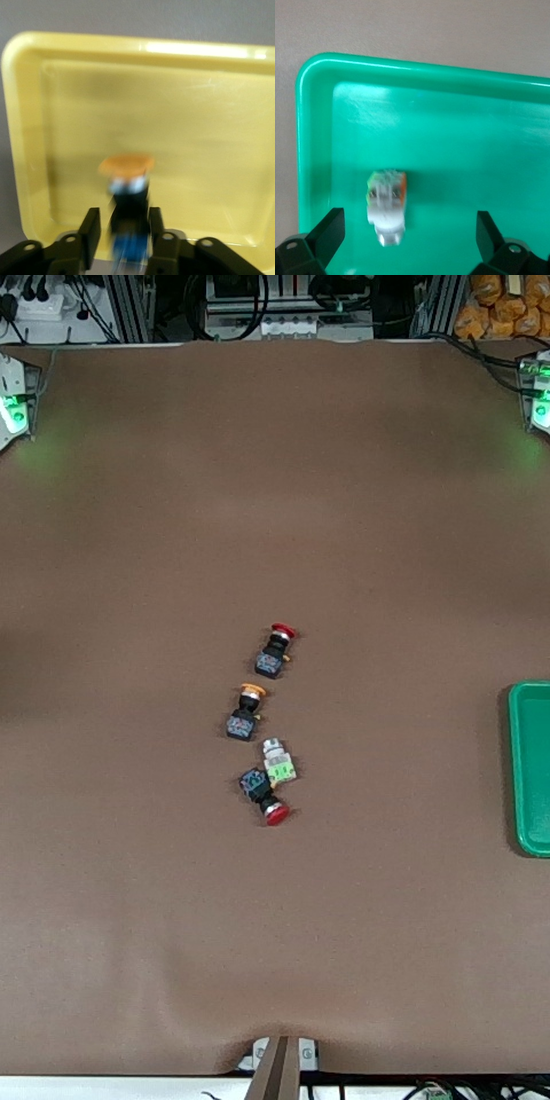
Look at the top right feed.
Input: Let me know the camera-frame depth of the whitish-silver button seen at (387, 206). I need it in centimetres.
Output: Along the camera's viewing axis, the whitish-silver button seen at (387, 206) is 18.5 centimetres out.
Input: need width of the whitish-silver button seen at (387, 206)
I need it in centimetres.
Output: From the image, the width of the whitish-silver button seen at (387, 206) is estimated at 3.2 centimetres.
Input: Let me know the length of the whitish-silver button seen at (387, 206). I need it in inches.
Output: At full length, the whitish-silver button seen at (387, 206) measures close to 2.7 inches.
